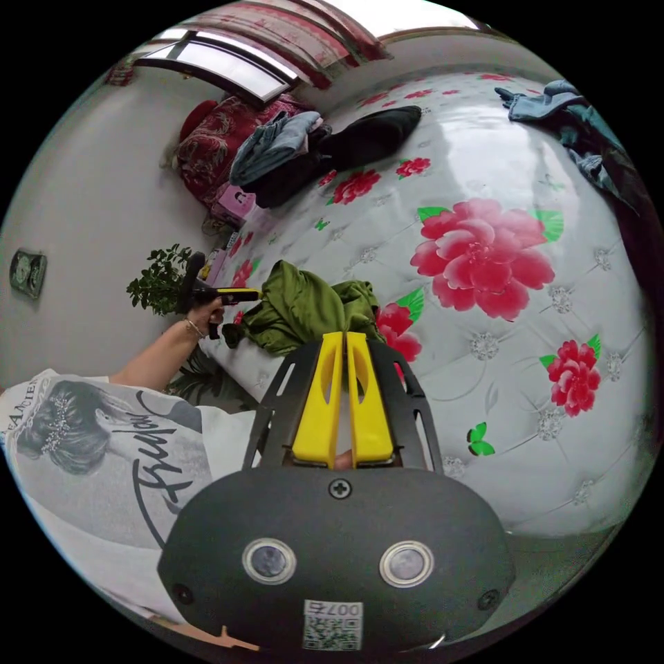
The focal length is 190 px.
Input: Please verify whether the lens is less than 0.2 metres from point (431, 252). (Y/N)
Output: N
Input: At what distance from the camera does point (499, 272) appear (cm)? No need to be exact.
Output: around 23 centimetres
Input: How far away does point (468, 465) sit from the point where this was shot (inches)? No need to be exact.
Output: around 8 inches
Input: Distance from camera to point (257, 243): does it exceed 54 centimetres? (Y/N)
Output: Y
